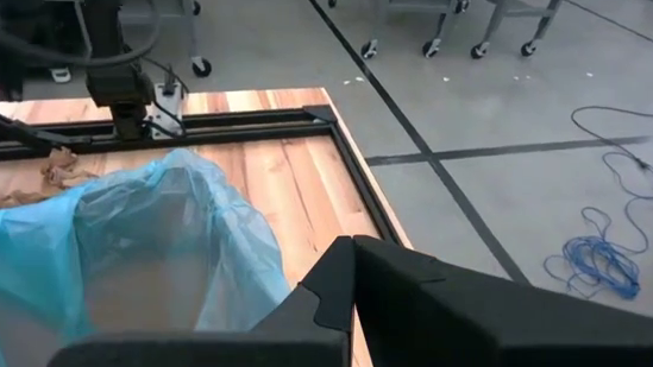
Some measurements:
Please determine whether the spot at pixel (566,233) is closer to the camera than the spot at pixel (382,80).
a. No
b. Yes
b
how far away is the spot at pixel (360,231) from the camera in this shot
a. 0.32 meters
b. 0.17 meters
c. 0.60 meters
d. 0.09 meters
c
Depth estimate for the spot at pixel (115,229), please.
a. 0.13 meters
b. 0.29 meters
b
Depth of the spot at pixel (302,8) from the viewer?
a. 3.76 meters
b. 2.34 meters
a
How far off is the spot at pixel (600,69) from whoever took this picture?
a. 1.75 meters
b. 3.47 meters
b
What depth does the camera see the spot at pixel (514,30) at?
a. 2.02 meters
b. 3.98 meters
b
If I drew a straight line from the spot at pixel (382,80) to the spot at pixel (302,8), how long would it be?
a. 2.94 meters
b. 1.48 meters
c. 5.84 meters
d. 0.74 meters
b
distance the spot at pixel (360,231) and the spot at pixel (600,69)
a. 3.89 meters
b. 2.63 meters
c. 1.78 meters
a
